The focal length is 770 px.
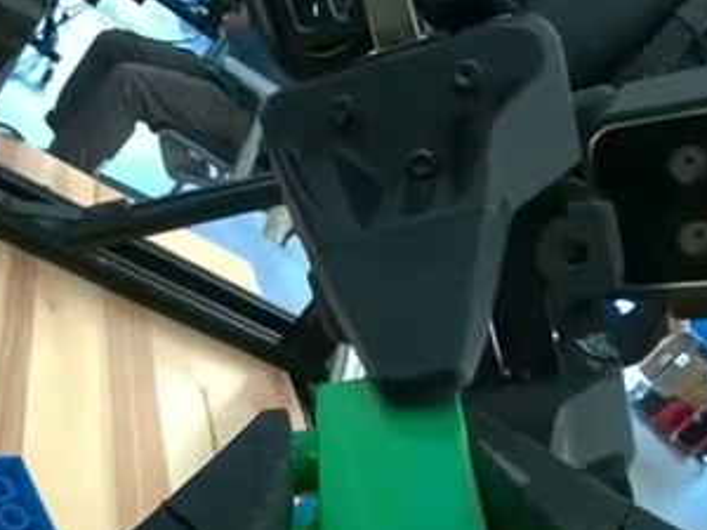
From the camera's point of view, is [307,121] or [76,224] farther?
[76,224]

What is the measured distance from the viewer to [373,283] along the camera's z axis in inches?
4.67

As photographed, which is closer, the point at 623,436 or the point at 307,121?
the point at 307,121

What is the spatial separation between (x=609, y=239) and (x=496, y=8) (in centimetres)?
6.1

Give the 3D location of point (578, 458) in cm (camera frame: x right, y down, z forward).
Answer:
(5.0, 4.3, 16.9)

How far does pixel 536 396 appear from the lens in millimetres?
173

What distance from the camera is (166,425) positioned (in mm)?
477

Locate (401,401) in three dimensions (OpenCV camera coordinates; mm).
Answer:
(6, 18, 100)

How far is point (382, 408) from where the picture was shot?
10.0cm

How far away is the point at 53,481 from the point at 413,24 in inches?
12.38

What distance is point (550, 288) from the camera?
0.192 metres

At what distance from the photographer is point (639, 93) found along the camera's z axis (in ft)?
0.622

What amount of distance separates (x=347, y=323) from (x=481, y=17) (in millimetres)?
91

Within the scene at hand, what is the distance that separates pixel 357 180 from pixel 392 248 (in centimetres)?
2.9

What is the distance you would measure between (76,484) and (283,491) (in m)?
0.347

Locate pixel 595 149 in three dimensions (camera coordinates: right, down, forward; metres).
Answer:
(0.058, -0.028, 0.190)

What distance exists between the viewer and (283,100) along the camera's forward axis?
0.507 feet

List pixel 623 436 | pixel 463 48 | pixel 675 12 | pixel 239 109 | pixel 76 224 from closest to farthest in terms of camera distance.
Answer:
pixel 463 48
pixel 623 436
pixel 675 12
pixel 76 224
pixel 239 109

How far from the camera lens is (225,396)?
0.557 meters

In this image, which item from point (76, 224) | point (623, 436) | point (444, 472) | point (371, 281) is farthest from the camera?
point (76, 224)

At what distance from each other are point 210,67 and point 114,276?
6.105ft

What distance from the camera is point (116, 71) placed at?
2.288 metres

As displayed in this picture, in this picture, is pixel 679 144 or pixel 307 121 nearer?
pixel 307 121
